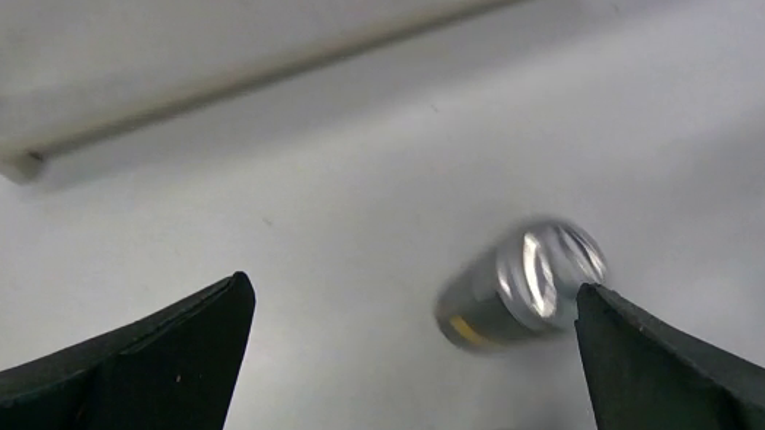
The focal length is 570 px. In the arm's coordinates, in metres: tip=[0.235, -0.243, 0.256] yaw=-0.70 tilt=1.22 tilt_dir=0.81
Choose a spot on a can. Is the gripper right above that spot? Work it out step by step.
Can: pixel (513, 298)
Spot straight below the gripper: (362, 368)
Offset right in the image ≈ 0.059 m
Offset up in the image ≈ 0.023 m
Image right, in the arm's axes = (cos(yaw), sin(yaw)) = (cos(-0.70), sin(-0.70)) = (0.765, -0.644)
Image up, in the arm's axes = (-sin(yaw), cos(yaw)) = (0.644, 0.765)
Move = offset right × image right + offset up × image up = 0.059 × (0.765, -0.644) + 0.023 × (0.644, 0.765) = (0.060, -0.020) m
Goal = tip + move = (0.235, -0.243) + (0.060, -0.020) = (0.295, -0.263) m
Length of the move = √(0.060² + (-0.020)²) = 0.063 m
Lined up (within 0.02 m)? 0.063 ≥ 0.02, so no
